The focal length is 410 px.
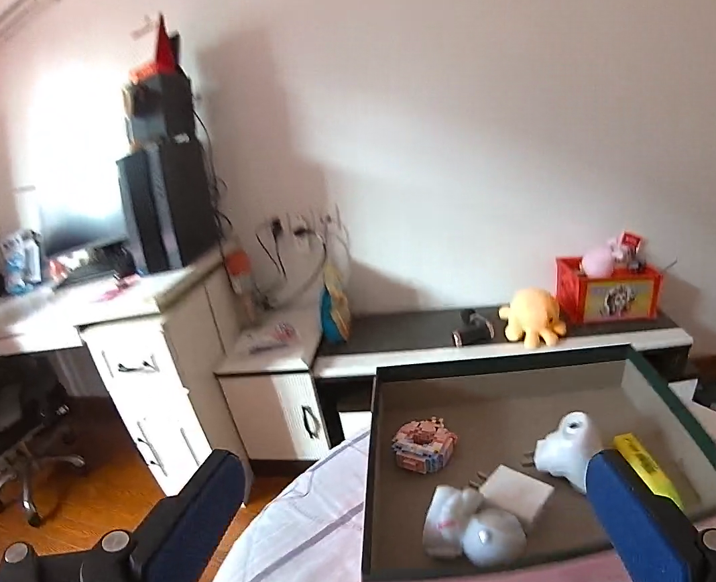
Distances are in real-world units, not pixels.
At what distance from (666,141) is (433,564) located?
157.6 centimetres

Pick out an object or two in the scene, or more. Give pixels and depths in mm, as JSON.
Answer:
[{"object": "shallow tray", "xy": [673, 408], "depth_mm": 283}, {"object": "white figurine", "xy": [472, 529], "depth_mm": 227}, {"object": "pink brick model", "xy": [424, 445], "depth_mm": 337}, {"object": "desk", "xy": [140, 355], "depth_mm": 971}, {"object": "white plug adapter", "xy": [569, 452], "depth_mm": 269}]

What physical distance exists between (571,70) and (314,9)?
87.5 cm

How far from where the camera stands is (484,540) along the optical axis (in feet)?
0.711

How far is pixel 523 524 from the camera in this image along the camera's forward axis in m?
0.242

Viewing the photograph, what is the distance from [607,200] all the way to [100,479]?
2219 mm

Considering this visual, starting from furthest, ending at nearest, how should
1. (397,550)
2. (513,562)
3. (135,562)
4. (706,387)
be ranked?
(706,387) → (397,550) → (513,562) → (135,562)

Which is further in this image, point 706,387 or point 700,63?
point 706,387

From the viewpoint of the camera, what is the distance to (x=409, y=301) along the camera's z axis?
144.0 centimetres

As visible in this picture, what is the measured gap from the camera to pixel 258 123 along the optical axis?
1.284 meters

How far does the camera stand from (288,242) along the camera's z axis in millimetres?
1391

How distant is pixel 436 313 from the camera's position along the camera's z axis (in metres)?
1.399

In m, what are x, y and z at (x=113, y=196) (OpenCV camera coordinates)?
(-0.881, -0.355, 1.268)

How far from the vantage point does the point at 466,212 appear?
4.324 feet

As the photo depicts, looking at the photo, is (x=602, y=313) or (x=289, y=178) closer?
(x=602, y=313)

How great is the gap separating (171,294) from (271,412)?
46.6 centimetres

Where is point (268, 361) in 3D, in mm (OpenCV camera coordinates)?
(-260, 198, 1159)

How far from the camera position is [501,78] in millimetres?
1160
